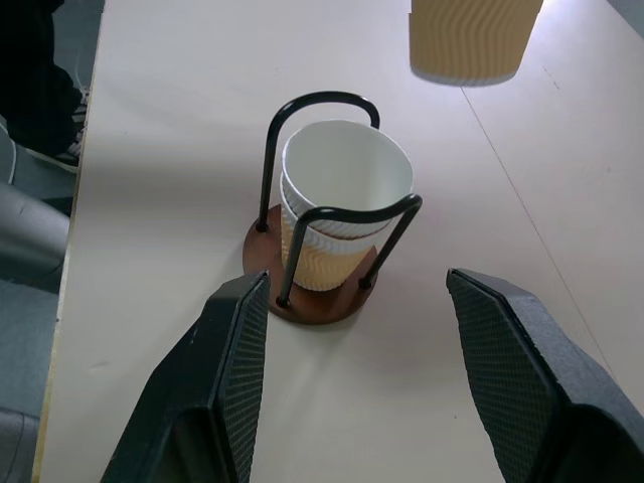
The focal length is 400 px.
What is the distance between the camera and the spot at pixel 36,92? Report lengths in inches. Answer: 36.9 in.
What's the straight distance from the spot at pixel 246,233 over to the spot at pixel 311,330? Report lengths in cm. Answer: 9.2 cm.
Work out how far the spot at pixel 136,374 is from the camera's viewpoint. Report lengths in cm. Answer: 25.4 cm.
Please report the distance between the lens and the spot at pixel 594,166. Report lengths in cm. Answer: 43.5 cm.
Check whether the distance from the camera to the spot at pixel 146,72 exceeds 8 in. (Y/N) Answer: Y.
